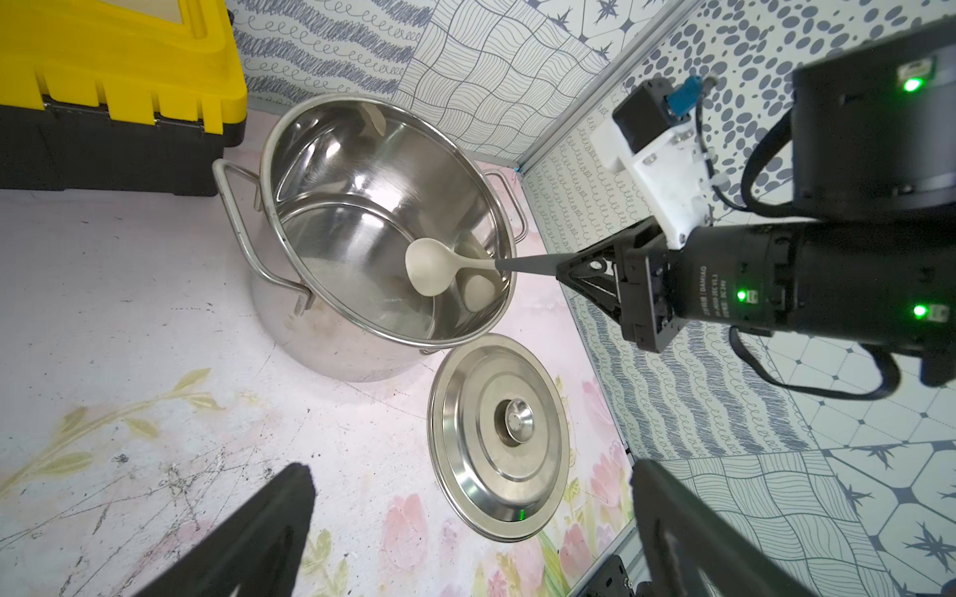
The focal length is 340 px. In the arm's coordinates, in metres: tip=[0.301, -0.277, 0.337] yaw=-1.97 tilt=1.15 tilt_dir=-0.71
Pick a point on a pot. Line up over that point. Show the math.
Pot: at (363, 183)
Spot straight below the gripper: (285, 512)
Error right in the picture ≈ -0.011 m, ignoring height (the point only appears right of the landing spot because of the viewpoint)
Error up in the picture ≈ 0.360 m
Picture right, in the arm's axes = (cos(yaw), sin(yaw)) = (cos(-1.97), sin(-1.97)) = (-0.389, -0.921)
Picture up, in the arm's axes = (-sin(yaw), cos(yaw)) = (0.921, -0.389)
Move = error right * picture right + error up * picture up = -0.011 * (-0.389, -0.921) + 0.360 * (0.921, -0.389) = (0.336, -0.130) m
Goal = tip + move = (0.301, -0.277) + (0.336, -0.130) = (0.637, -0.407) m
Length of the move = sqrt(0.336^2 + (-0.130)^2) = 0.360 m
Lined up before moving (within 0.02 m)? 0.360 >= 0.02, so no
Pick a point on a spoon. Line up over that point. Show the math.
Spoon: at (433, 264)
Spot straight below the gripper: (285, 512)
Error right in the picture ≈ 0.099 m
Error up in the picture ≈ 0.270 m
Picture right, in the arm's axes = (cos(yaw), sin(yaw)) = (cos(-1.97), sin(-1.97)) = (-0.389, -0.921)
Picture up, in the arm's axes = (-sin(yaw), cos(yaw)) = (0.921, -0.389)
Move = error right * picture right + error up * picture up = 0.099 * (-0.389, -0.921) + 0.270 * (0.921, -0.389) = (0.210, -0.196) m
Goal = tip + move = (0.301, -0.277) + (0.210, -0.196) = (0.511, -0.473) m
Length of the move = sqrt(0.210^2 + (-0.196)^2) = 0.287 m
Lined up before moving (within 0.02 m)? 0.287 >= 0.02, so no
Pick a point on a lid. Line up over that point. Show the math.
Lid: at (499, 444)
Spot straight below the gripper: (285, 512)
Error right in the picture ≈ 0.249 m
Error up in the picture ≈ 0.078 m
Picture right, in the arm's axes = (cos(yaw), sin(yaw)) = (cos(-1.97), sin(-1.97)) = (-0.389, -0.921)
Picture up, in the arm's axes = (-sin(yaw), cos(yaw)) = (0.921, -0.389)
Move = error right * picture right + error up * picture up = 0.249 * (-0.389, -0.921) + 0.078 * (0.921, -0.389) = (-0.025, -0.260) m
Goal = tip + move = (0.301, -0.277) + (-0.025, -0.260) = (0.276, -0.537) m
Length of the move = sqrt((-0.025)^2 + (-0.260)^2) = 0.261 m
Lined up before moving (within 0.02 m)? 0.261 >= 0.02, so no
